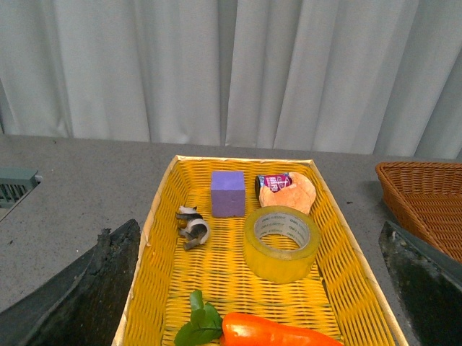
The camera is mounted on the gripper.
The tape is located 298 millimeters from the end effector's fingertips.
